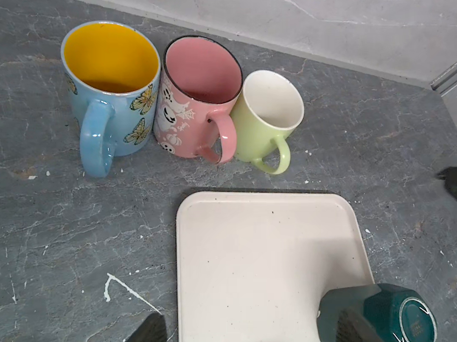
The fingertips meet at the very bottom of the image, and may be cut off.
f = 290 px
distance camera the handle at <96, 151>
A: 13.7 cm
B: 25.6 cm
B

How far are the pincers' tips from the light green mug?
A: 16.3 cm
B: 32.3 cm
C: 8.2 cm
D: 64.2 cm
B

Tell me the sideways distance I'd have to cover to line up with the handle at <96, 151>.
A: 14.0 cm left
B: 14.0 cm right
A

